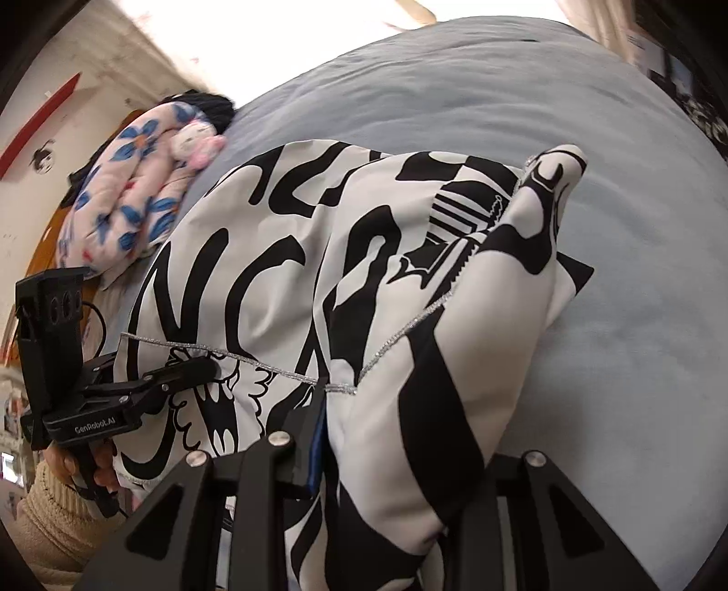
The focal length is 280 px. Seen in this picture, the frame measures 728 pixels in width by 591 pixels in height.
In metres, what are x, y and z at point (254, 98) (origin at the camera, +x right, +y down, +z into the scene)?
(-0.473, -0.920, 0.868)

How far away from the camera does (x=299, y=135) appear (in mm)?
496

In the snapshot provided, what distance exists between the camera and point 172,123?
61.3 cm

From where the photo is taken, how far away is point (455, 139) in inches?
11.99

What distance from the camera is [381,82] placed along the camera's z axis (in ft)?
1.477

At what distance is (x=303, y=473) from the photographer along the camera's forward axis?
6.8 centimetres

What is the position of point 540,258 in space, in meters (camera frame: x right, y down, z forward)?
(0.044, -0.014, 0.059)

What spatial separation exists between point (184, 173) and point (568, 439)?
1.084 m

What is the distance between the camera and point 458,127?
312mm

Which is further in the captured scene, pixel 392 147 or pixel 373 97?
pixel 373 97

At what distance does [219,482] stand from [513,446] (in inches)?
7.33

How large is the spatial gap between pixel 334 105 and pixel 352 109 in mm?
79

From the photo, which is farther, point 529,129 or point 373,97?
point 373,97

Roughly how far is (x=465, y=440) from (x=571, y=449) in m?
0.164

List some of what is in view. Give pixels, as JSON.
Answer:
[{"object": "garment", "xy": [291, 255]}, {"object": "grey bedspread", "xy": [614, 296]}]

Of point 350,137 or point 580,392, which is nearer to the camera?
point 580,392

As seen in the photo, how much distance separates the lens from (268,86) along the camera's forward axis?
32.51 inches

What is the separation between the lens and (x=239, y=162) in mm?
585
